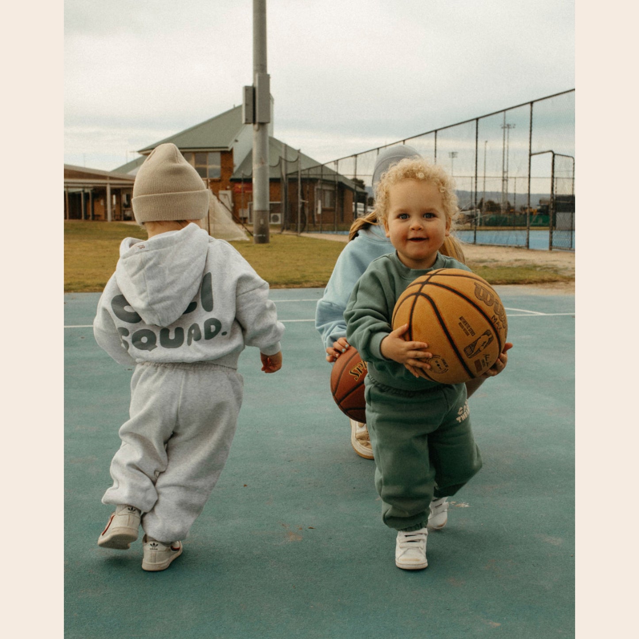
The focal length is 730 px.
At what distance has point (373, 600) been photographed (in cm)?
233

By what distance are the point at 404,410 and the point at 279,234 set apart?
30.2 metres

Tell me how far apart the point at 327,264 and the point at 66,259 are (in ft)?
19.1

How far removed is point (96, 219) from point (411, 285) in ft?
181

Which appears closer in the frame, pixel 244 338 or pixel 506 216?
pixel 244 338

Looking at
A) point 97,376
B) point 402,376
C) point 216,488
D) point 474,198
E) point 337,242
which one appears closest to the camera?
point 402,376

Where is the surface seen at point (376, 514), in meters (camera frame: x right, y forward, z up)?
(0.24, 3.03, -0.81)

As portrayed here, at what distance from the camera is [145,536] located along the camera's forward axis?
2605 mm

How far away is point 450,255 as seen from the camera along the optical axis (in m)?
3.18

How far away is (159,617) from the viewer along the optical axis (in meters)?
2.22

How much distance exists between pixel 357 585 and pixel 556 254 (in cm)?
1437

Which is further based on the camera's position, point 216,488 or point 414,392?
point 216,488

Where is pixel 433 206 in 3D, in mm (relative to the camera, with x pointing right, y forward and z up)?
(401, 2553, 396)

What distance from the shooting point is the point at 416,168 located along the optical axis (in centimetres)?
258

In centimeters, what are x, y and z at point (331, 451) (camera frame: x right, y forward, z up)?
(6, 380, -69)

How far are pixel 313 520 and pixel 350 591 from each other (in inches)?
22.6

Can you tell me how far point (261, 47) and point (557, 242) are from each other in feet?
33.9

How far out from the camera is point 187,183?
2.78m

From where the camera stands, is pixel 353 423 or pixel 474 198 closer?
pixel 353 423

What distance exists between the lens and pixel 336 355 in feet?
10.7

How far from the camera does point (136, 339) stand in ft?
8.72

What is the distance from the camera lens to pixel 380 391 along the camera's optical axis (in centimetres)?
258

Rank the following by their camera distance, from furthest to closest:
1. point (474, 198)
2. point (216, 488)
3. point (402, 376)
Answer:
point (474, 198) → point (216, 488) → point (402, 376)
